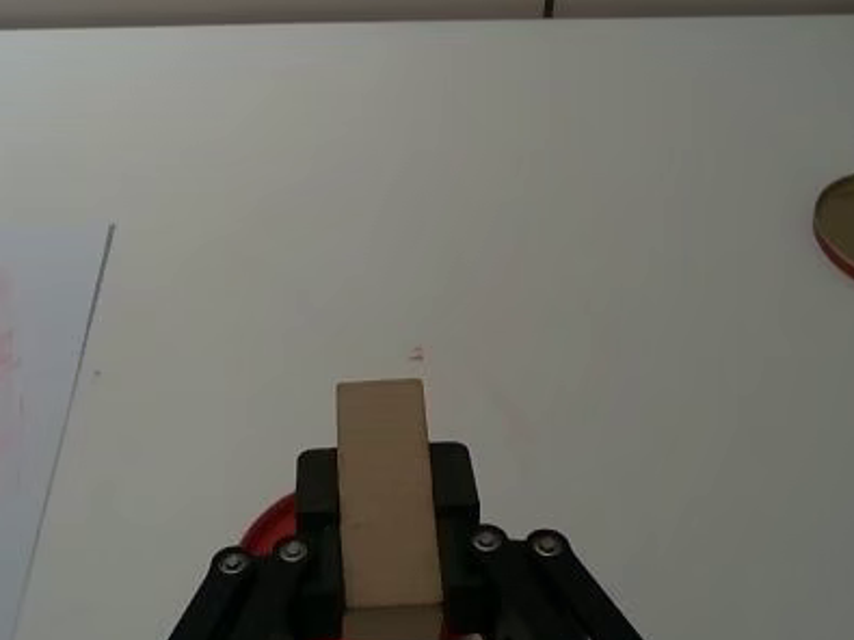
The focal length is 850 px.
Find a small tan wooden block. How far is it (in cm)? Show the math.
Location: (394, 597)
Edge pixels: (341, 516), (434, 510)
Apparent size = √((434 - 341)² + (516 - 510)²) = 93 px
True size ≈ 1.8 cm
Depth = focal length × true size / apparent size = 850 × 1.8 / 93 = 16.5 cm
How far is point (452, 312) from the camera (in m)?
0.292
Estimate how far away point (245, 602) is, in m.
0.143
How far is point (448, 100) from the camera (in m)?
0.363
